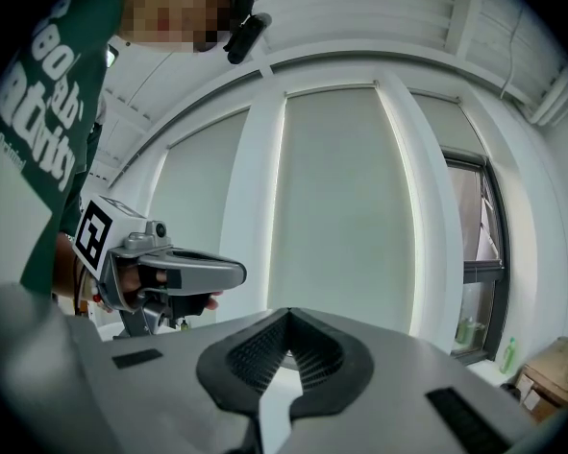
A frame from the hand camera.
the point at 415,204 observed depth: 54.9 centimetres
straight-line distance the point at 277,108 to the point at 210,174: 68.3 centimetres
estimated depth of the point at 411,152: 54.7 centimetres
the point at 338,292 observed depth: 59.7 centimetres
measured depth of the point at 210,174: 106.2 centimetres
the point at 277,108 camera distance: 86.4 centimetres
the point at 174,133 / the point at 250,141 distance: 148.0 centimetres
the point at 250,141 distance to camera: 78.5 centimetres
